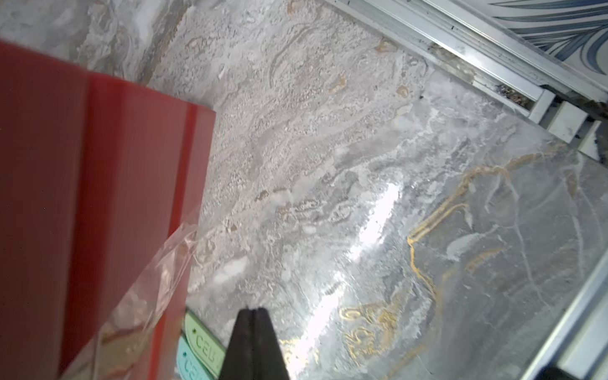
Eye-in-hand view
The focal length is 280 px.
Operator: What's the range from the camera to the point at (341, 197)?
A: 14.6cm
B: 22.9cm
Robot: B
Operator: Distance of the point at (342, 152) from the lens?
A: 10.1cm
B: 22.2cm
C: 4.6cm
Robot: B
Operator: How long would a straight line from the point at (315, 14) to the point at (320, 147) be?
A: 4.8cm
B: 2.6cm
C: 9.2cm
D: 17.3cm
Robot: C
Operator: Next, the distance between the point at (342, 152) and the point at (574, 79).
A: 8.5cm
B: 17.0cm
Robot: B
Operator: Seen from the camera, which is farther off, the point at (574, 79) or the point at (315, 14)?
A: the point at (574, 79)
B: the point at (315, 14)
Robot: A
